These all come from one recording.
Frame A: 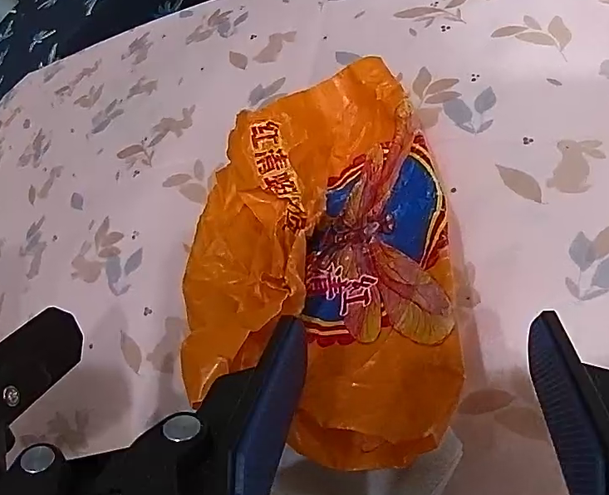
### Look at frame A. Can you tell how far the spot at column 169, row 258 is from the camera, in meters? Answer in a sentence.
The image puts the spot at column 169, row 258 at a depth of 0.214 m.

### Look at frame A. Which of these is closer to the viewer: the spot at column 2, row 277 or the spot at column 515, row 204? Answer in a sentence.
Comparing the spot at column 2, row 277 with the spot at column 515, row 204, the nearer to the camera is the spot at column 515, row 204.

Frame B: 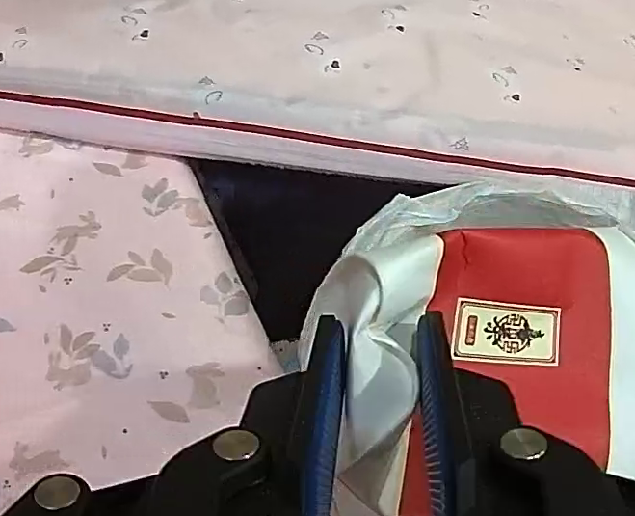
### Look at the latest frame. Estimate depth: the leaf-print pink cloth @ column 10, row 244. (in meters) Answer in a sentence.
In camera coordinates, the leaf-print pink cloth @ column 10, row 244 has a depth of 0.301 m.

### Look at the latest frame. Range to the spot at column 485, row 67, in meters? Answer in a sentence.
Relative to the camera, the spot at column 485, row 67 sits at a depth of 0.371 m.

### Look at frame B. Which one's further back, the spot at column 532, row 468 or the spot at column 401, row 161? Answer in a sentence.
Of the pair the spot at column 532, row 468 and the spot at column 401, row 161, the one farther out is the spot at column 401, row 161.

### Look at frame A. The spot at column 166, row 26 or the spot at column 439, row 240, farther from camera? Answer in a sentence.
Ranking the spot at column 166, row 26 and the spot at column 439, row 240 by depth, the farther comes out as the spot at column 166, row 26.

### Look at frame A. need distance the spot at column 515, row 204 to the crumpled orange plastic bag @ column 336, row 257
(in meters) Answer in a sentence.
The spot at column 515, row 204 and the crumpled orange plastic bag @ column 336, row 257 are 0.062 m apart.

